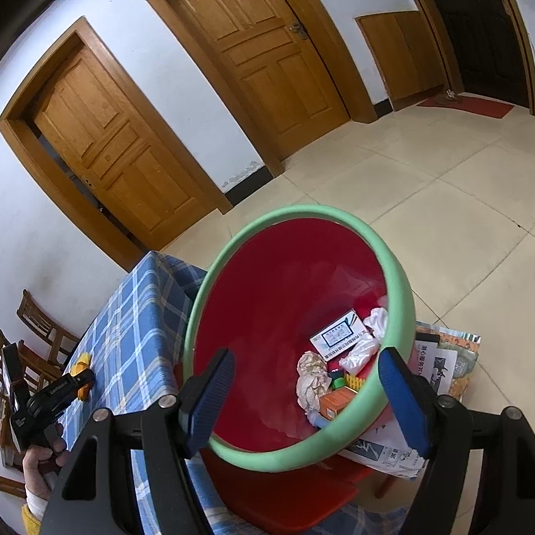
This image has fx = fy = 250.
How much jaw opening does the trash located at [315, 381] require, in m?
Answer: 0.051 m.
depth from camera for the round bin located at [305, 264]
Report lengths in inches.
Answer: 12.5 in.
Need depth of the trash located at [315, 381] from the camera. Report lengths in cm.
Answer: 35.6 cm.
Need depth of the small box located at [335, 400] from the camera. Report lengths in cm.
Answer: 32.0 cm.
